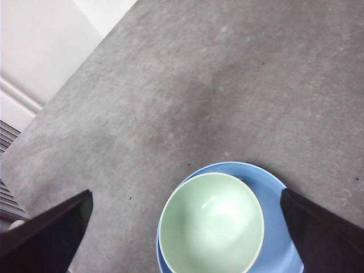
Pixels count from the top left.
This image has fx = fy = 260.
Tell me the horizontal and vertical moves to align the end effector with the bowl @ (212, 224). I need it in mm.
36 to the right, 182 down
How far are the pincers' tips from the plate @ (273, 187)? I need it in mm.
256
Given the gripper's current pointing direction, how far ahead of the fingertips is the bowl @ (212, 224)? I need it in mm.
194
